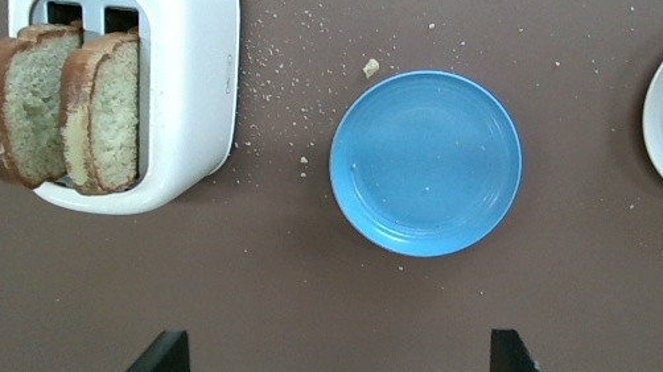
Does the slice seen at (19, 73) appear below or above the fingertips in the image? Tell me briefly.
The slice seen at (19, 73) appears above the fingertips in the image.
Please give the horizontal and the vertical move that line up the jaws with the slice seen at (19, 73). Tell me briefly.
Approximately 21.4 cm to the left and 9.6 cm up.
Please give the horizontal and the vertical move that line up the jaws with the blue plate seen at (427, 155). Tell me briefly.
Approximately 6.6 cm to the right and 2.1 cm up.
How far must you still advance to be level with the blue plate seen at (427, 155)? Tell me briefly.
Approximately 38.4 cm.
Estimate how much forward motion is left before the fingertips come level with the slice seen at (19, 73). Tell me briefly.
About 16.5 cm, forward only.
